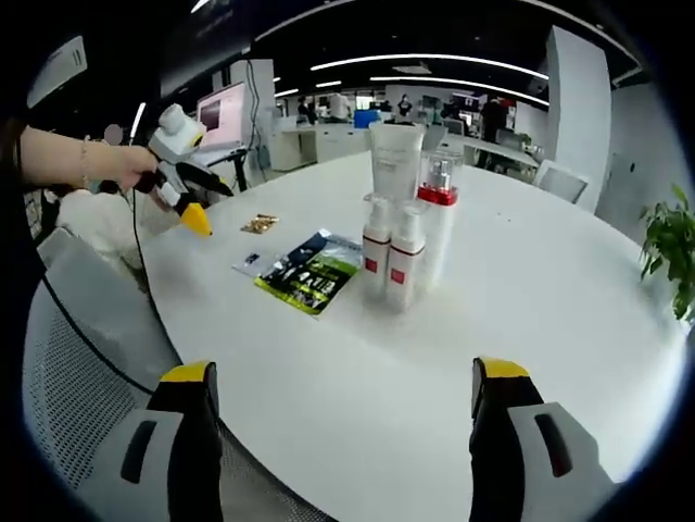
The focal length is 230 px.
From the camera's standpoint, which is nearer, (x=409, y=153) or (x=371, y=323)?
(x=409, y=153)

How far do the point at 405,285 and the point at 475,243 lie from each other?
0.230m

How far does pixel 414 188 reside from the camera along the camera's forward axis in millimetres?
226

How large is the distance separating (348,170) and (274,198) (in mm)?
323

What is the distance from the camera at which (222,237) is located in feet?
1.381

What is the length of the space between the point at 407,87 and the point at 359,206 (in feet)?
19.063

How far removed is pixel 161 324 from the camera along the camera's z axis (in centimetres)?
24.8

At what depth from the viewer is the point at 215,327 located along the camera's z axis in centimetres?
24.0

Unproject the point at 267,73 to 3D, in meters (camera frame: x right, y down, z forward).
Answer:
(-1.477, -3.699, 3.196)

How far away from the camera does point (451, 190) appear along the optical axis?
20.1 cm

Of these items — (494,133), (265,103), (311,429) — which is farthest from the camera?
(265,103)

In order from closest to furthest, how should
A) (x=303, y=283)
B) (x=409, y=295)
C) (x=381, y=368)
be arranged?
(x=381, y=368)
(x=409, y=295)
(x=303, y=283)

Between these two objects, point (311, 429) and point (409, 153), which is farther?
point (409, 153)

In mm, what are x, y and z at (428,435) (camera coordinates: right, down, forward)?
(69, 141, 138)

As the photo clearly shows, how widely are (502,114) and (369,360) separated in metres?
4.470

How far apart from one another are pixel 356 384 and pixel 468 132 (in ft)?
16.017

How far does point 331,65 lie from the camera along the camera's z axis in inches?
154.01

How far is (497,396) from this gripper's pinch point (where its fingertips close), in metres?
0.082

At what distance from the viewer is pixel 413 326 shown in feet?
0.769

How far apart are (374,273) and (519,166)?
3420mm

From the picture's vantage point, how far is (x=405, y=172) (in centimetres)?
22.2

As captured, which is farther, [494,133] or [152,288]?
[494,133]

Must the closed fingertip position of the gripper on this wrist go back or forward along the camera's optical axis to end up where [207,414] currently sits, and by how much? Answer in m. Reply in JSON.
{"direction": "back", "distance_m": 0.064}

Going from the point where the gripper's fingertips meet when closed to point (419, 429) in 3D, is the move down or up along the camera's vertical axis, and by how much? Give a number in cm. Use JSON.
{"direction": "down", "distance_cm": 8.1}

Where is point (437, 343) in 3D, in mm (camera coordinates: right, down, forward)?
(97, 84, 214)

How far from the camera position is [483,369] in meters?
0.081

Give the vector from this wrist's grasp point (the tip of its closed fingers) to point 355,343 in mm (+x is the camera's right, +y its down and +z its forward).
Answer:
(1, 26, 95)
